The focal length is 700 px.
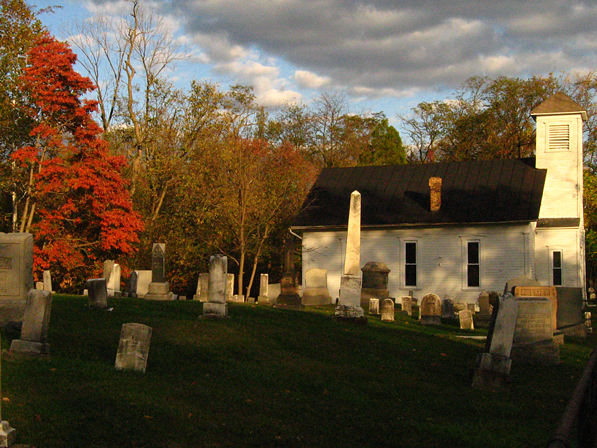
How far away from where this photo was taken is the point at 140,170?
3729cm

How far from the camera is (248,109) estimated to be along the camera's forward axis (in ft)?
135

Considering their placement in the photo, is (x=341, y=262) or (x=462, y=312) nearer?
(x=462, y=312)

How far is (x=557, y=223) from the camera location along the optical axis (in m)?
32.2

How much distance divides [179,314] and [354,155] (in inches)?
1680

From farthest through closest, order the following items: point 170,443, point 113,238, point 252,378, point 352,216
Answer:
1. point 113,238
2. point 352,216
3. point 252,378
4. point 170,443

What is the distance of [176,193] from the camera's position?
37473 millimetres

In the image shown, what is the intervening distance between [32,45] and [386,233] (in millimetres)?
18395

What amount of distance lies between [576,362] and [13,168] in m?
25.1

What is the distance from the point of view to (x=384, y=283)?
2732 cm

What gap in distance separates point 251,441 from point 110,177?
917 inches

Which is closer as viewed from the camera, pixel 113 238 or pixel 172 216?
pixel 113 238

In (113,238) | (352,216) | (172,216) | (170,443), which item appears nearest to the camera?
(170,443)

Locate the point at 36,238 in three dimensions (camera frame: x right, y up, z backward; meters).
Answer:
(-11.17, -0.63, -29.23)

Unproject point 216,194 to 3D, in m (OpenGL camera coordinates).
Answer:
(-3.98, 1.41, -33.69)

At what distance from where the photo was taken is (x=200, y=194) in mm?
34865

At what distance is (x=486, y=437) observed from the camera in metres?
7.75

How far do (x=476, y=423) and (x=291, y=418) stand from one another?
229 centimetres

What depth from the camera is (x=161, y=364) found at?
9693mm

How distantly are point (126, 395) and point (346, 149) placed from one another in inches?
1958

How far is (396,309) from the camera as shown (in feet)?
89.2

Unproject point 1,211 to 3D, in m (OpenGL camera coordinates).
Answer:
(-14.02, 0.60, -32.23)

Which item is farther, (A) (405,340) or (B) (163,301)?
(B) (163,301)
